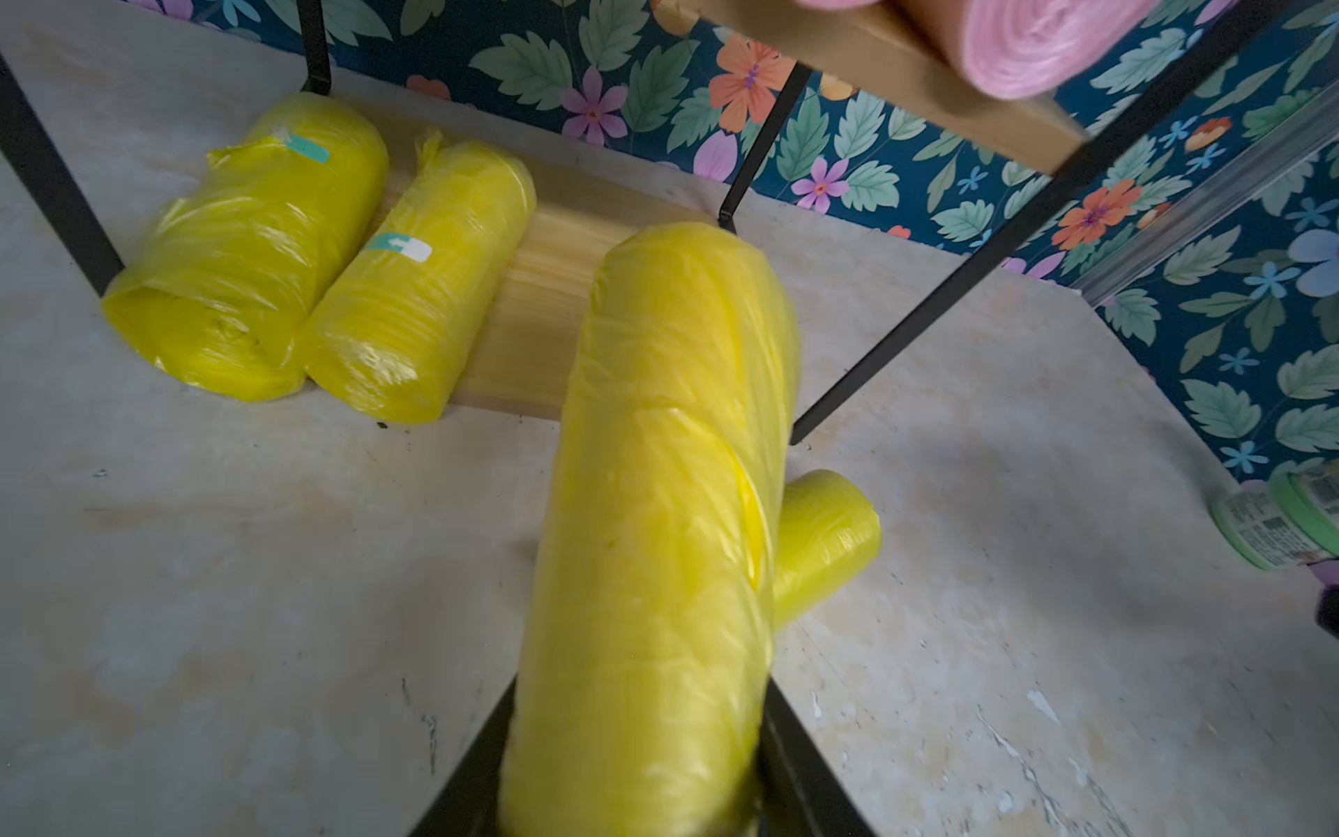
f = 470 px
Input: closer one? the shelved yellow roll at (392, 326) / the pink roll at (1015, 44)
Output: The pink roll.
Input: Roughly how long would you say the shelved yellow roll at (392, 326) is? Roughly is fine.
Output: 137 mm.
